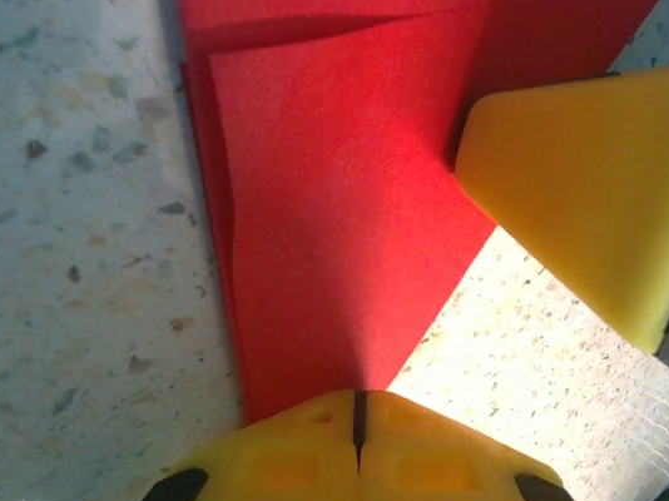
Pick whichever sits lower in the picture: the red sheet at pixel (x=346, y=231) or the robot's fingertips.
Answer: the robot's fingertips
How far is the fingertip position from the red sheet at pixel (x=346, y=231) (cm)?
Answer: 4.0 centimeters
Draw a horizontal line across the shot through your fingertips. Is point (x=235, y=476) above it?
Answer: no
